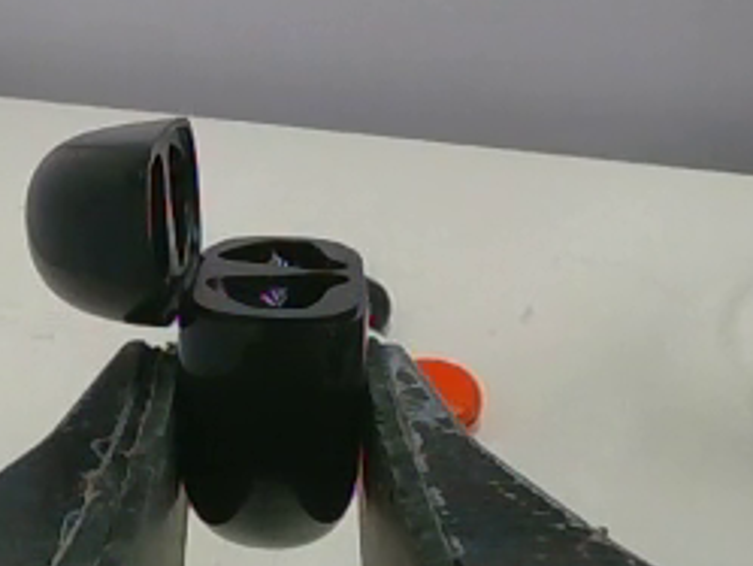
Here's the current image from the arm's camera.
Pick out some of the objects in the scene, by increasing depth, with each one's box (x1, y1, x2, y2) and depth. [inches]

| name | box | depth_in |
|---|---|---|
| black rounded object | [175, 239, 369, 548] | 4.9 |
| black rounded object | [24, 118, 203, 327] | 4.9 |

